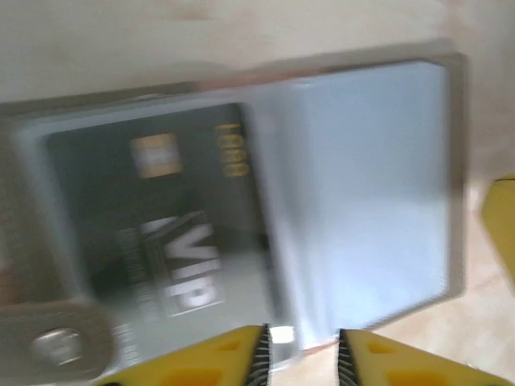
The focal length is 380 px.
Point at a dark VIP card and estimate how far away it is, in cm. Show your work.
Pixel: (158, 190)
Endpoints: (141, 118), (181, 312)
Apparent size = √((181 - 141)² + (312 - 118)²) = 198 px
Real size ≈ 5.9 cm
Depth = focal length × real size / apparent size = 380 × 5.9 / 198 = 11.3 cm
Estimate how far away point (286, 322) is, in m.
0.134
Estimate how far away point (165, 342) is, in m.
0.117
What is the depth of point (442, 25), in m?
0.148
